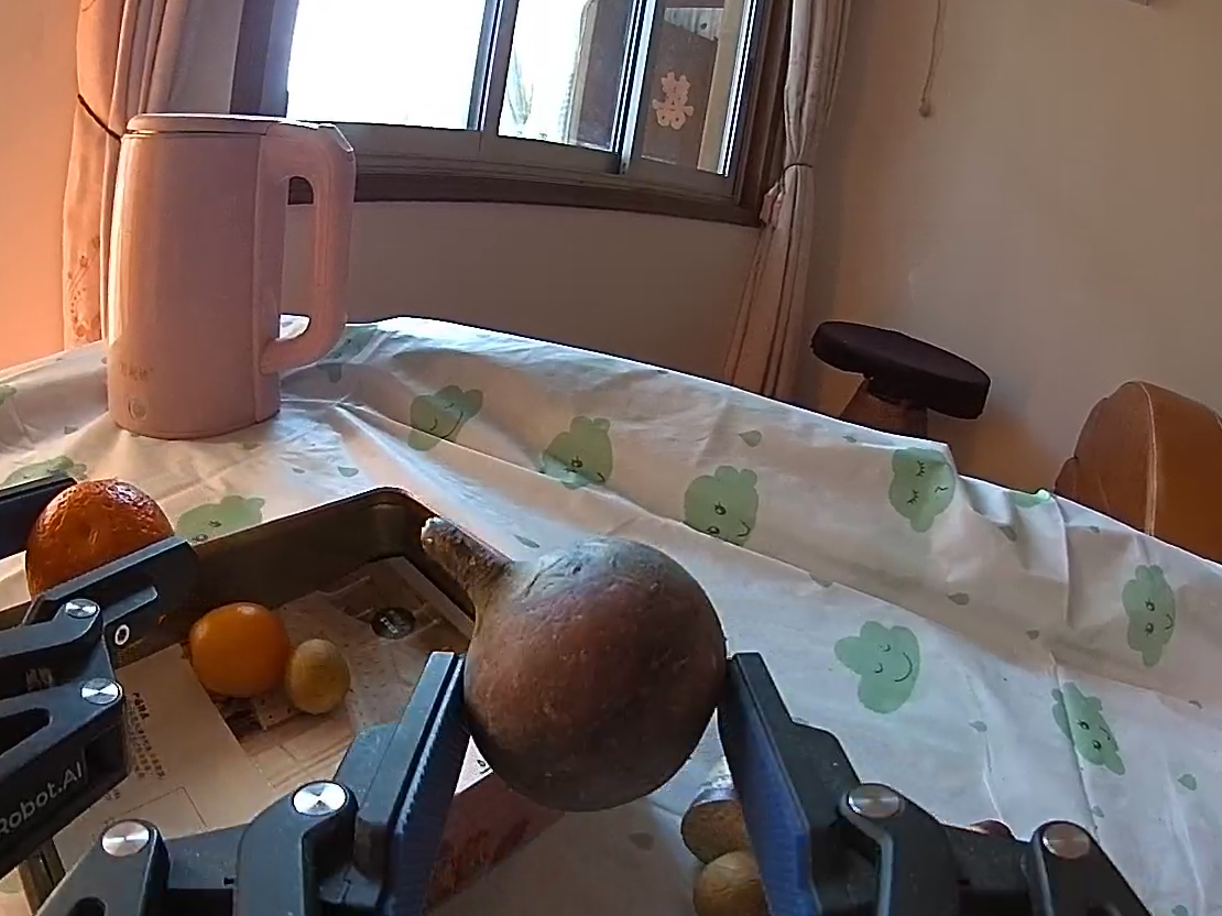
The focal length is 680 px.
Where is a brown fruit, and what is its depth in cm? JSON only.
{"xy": [597, 646], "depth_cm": 9.5}
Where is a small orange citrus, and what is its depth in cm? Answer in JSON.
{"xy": [237, 646], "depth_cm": 21.0}
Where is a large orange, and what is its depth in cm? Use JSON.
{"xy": [96, 522], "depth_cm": 13.8}
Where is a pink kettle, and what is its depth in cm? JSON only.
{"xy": [199, 204], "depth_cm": 34.1}
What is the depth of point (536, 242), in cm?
152.6
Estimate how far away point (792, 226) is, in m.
2.110
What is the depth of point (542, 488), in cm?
38.9
